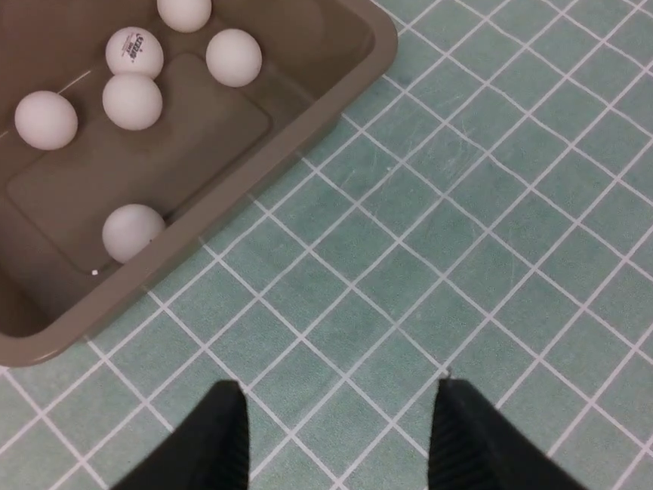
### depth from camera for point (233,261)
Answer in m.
0.451 m

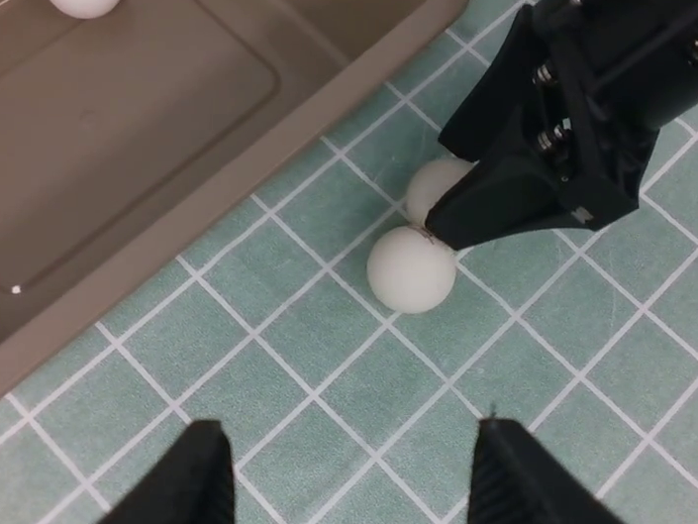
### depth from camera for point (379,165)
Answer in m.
0.442 m

